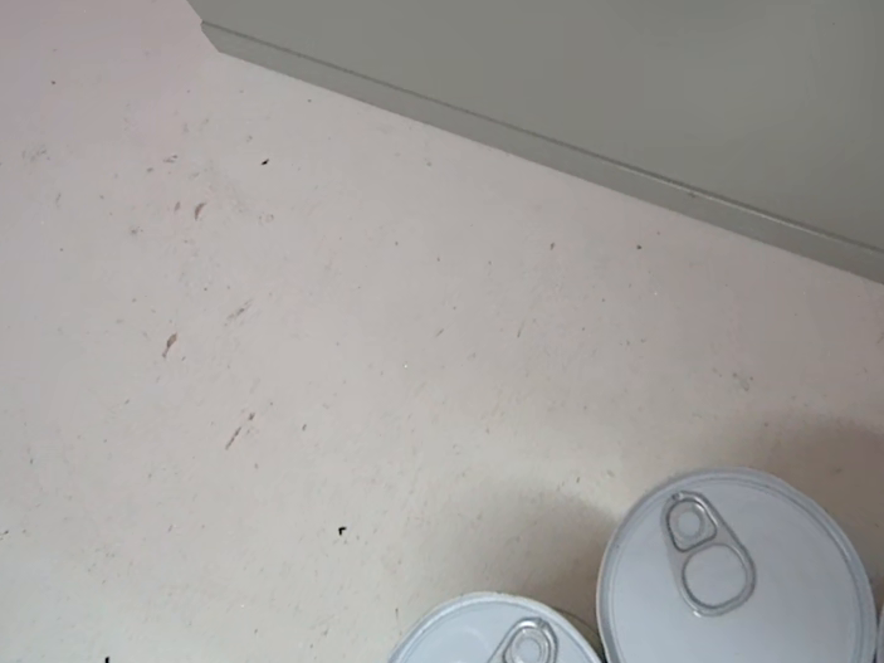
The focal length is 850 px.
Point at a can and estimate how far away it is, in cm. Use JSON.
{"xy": [737, 601], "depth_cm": 23.8}
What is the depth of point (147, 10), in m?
0.467
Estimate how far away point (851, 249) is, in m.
0.311
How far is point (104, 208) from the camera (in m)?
0.425
